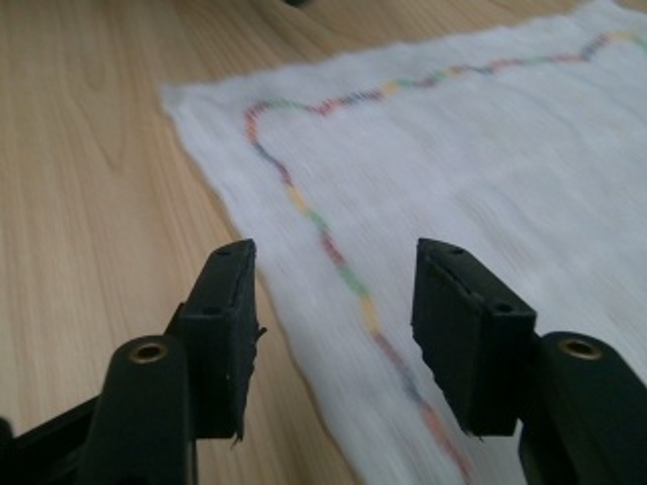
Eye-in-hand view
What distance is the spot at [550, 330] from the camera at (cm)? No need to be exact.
15 cm.
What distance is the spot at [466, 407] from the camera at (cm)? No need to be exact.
8 cm.
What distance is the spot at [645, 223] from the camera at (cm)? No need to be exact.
18 cm.
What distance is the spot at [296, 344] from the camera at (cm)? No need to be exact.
14 cm.
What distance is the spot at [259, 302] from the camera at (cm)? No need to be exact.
15 cm.
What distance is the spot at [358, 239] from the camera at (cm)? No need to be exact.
16 cm.
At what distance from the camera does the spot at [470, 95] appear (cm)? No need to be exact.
21 cm.
